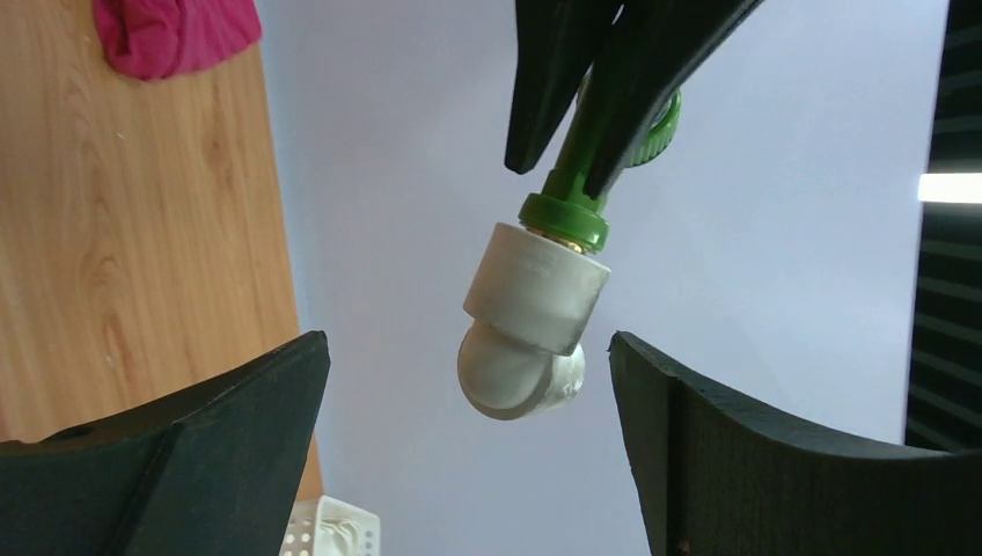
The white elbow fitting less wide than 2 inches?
yes
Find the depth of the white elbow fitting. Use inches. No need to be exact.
5 inches
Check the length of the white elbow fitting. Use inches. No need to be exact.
2 inches
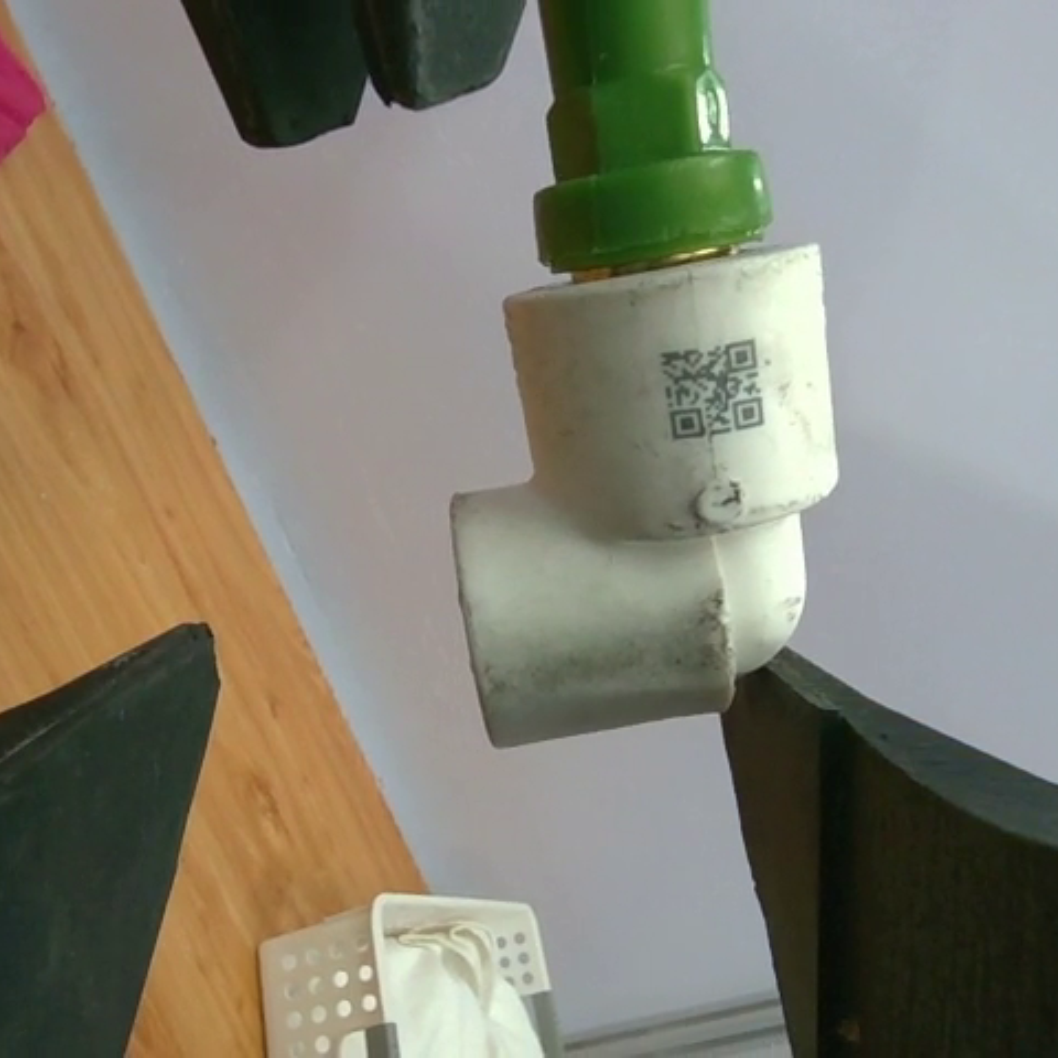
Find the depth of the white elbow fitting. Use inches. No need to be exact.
4 inches
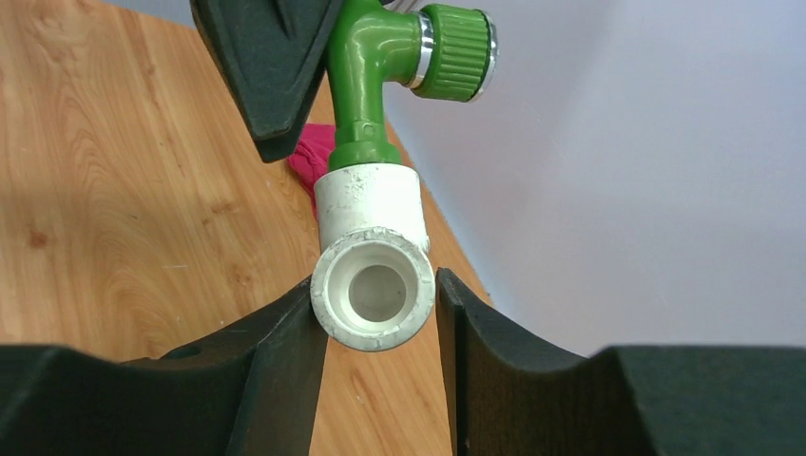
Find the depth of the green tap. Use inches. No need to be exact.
6 inches
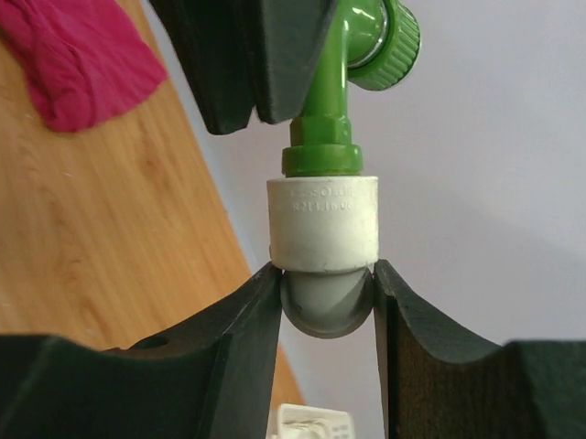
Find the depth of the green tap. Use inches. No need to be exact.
6 inches
